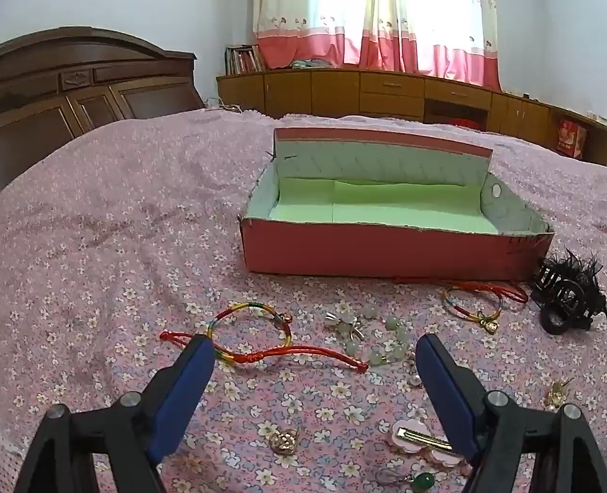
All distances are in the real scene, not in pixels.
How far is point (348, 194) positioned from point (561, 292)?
0.242 metres

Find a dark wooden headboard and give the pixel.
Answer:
(56, 89)

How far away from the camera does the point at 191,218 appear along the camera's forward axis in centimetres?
30.8

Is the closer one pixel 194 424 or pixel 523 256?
pixel 194 424

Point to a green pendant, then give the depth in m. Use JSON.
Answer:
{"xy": [421, 481], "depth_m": 0.094}

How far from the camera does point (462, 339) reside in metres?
0.167

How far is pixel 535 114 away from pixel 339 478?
2.570m

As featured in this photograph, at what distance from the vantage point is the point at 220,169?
0.461 meters

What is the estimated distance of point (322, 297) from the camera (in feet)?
0.685

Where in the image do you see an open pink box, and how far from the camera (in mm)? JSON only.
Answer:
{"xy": [388, 254], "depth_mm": 209}

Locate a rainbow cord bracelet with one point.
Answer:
(253, 324)

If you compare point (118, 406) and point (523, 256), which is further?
point (523, 256)

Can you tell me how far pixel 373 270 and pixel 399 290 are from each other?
0.025 m

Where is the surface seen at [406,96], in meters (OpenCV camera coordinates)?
(0.777, -1.160, 1.924)

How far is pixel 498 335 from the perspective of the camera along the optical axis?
0.542ft

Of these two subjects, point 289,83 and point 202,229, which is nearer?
point 202,229

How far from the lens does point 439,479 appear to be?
0.095 m

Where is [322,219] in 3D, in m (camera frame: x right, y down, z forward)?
(0.020, -0.028, 0.301)

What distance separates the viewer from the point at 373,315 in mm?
192

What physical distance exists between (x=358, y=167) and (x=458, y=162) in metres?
0.115

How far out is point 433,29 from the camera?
1.801 meters

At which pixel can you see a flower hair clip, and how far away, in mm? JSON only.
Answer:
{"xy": [421, 441], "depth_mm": 114}

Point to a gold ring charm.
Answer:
(286,441)
